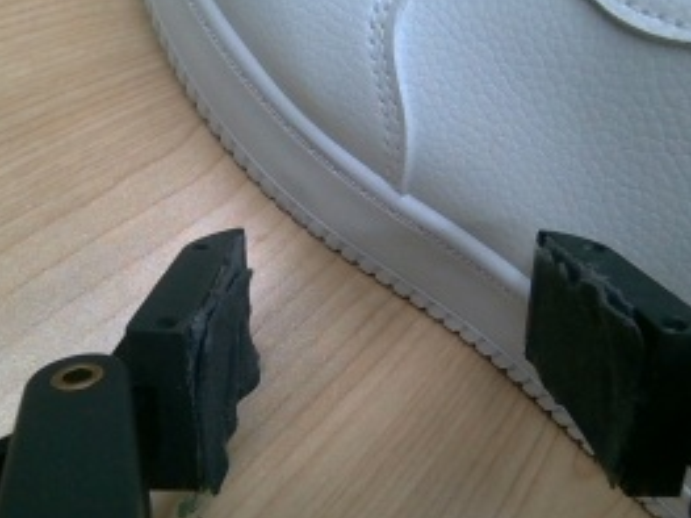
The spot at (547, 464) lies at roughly 13.9cm from the camera.
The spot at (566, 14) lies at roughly 10.6cm from the camera.
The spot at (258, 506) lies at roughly 11.7cm from the camera.
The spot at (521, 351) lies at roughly 12.1cm from the camera.
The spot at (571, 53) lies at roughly 10.7cm from the camera.
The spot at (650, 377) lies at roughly 7.2cm from the camera.
